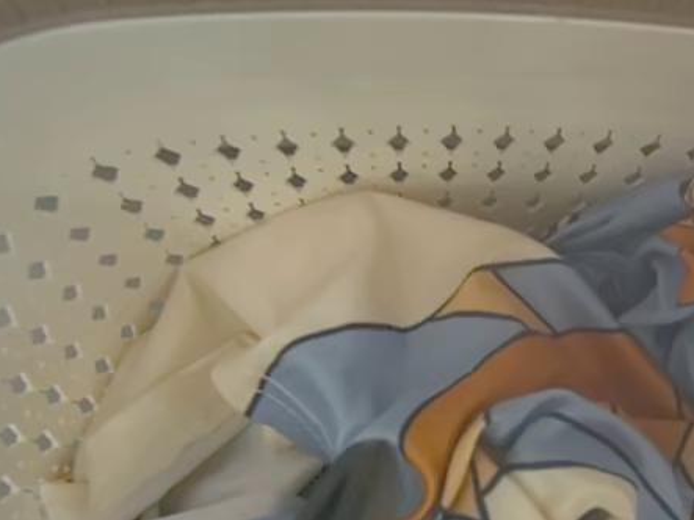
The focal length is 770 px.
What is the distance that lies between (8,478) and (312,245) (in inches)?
3.35

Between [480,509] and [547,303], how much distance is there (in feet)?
0.163

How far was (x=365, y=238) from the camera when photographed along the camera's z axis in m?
0.184

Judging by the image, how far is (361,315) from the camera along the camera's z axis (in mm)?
174

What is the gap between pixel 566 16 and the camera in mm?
151

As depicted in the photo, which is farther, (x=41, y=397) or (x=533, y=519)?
(x=41, y=397)

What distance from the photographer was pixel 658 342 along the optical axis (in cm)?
16.2

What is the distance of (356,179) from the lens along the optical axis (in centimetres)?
18.8

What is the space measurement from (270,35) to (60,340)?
9.1 cm

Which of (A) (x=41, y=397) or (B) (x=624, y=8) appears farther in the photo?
(A) (x=41, y=397)

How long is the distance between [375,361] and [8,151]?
0.079 meters

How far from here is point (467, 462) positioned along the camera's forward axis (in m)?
0.140

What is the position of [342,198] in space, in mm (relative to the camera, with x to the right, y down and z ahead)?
(-1, -14, 192)

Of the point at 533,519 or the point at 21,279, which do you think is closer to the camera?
the point at 533,519

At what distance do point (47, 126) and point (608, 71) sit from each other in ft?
0.357

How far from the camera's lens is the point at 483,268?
17.6 centimetres

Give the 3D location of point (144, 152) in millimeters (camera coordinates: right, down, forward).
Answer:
(-40, -22, 178)

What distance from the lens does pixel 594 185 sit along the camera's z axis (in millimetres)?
185

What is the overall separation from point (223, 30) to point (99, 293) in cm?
7.7

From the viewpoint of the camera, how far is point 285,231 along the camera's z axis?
19.6 cm

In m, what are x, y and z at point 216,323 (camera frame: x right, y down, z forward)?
(-0.031, 0.016, 0.208)
